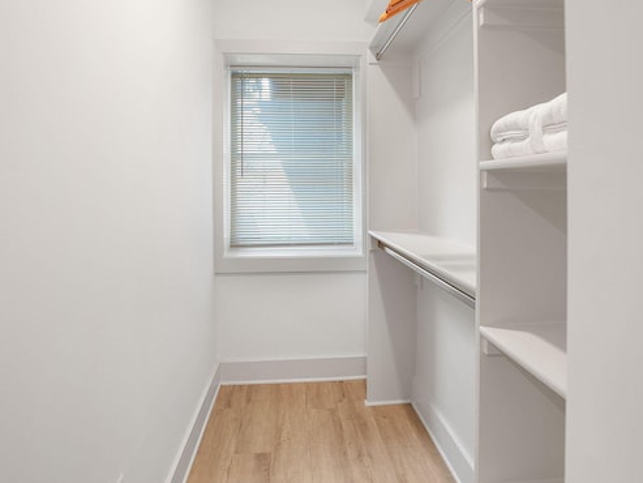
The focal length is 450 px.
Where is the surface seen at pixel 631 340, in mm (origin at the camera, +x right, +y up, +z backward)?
(338, -108, -497)

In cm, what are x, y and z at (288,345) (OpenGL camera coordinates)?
(-21, -68, -292)

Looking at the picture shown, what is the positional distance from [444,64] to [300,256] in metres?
1.38

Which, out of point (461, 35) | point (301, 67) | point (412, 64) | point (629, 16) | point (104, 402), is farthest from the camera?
point (301, 67)

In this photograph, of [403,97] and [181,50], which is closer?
[181,50]

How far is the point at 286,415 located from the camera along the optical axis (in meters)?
2.42

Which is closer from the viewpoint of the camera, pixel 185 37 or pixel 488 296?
pixel 488 296

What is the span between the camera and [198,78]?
91.5 inches

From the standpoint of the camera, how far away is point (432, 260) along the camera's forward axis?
1.46m

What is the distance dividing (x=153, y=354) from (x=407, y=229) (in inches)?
62.5

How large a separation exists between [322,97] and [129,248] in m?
2.10

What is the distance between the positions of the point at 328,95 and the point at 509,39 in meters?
2.05

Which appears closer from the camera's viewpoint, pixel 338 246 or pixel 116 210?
pixel 116 210

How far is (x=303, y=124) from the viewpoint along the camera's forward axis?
9.92 ft

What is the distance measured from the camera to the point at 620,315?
52cm

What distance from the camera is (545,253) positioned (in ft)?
3.62

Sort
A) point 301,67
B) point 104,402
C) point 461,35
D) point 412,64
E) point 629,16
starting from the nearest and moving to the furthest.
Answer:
point 629,16, point 104,402, point 461,35, point 412,64, point 301,67

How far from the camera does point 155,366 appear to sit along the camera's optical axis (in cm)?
149

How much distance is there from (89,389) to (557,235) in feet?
3.76

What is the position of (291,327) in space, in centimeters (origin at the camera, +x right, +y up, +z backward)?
(-20, -55, -291)

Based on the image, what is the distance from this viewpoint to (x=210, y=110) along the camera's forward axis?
268 cm

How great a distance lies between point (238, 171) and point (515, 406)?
7.62 ft

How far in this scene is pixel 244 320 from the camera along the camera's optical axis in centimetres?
288
